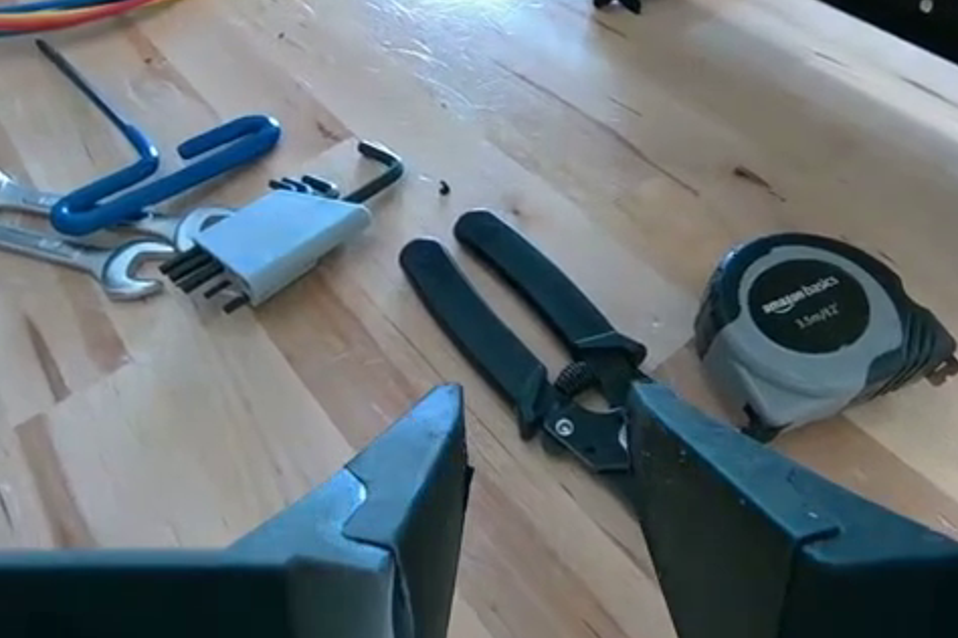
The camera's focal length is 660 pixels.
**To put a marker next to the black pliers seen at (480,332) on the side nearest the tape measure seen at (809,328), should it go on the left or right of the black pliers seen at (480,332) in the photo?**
right

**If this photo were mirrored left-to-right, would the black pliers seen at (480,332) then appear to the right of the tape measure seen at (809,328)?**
yes

